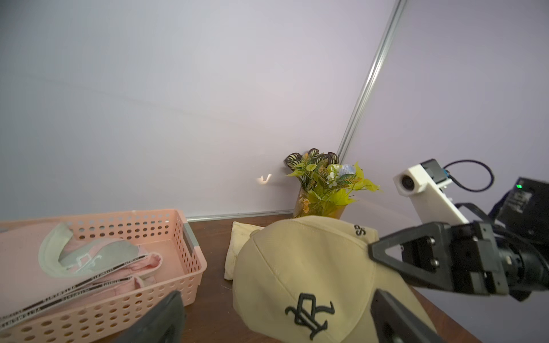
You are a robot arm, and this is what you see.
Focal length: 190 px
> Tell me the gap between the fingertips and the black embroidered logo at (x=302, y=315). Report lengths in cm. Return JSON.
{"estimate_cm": 11.6}
